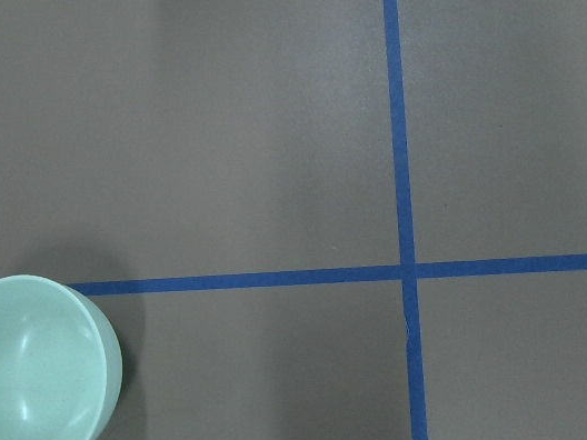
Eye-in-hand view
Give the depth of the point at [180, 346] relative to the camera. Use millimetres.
379 millimeters
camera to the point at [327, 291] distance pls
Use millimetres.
360 millimeters
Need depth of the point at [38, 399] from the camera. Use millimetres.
389 millimeters
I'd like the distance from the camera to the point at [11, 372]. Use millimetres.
392 millimeters
